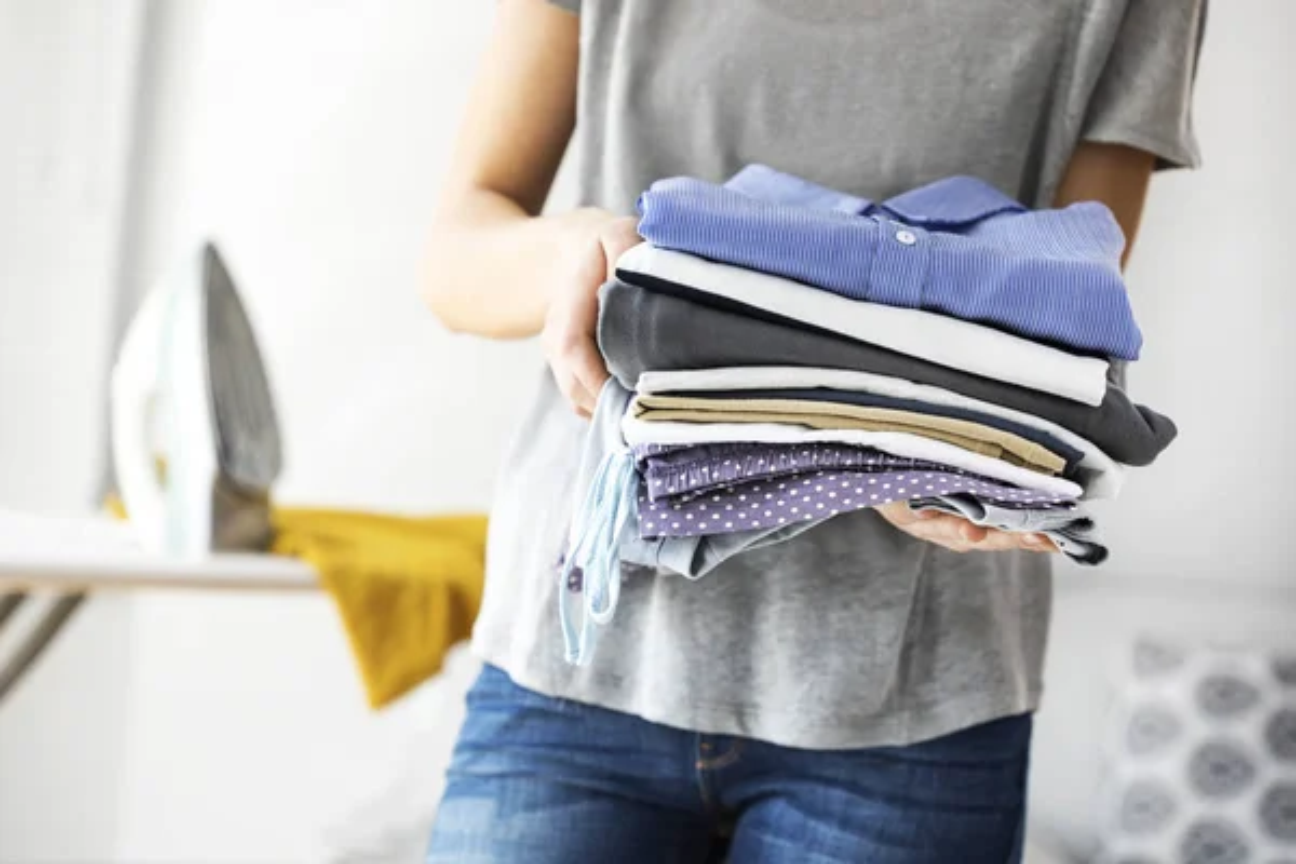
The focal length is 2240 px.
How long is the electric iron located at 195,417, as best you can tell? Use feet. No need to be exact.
1 ft.

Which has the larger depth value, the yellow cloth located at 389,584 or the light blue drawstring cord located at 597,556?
The yellow cloth.

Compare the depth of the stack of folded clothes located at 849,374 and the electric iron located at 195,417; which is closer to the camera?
The stack of folded clothes.

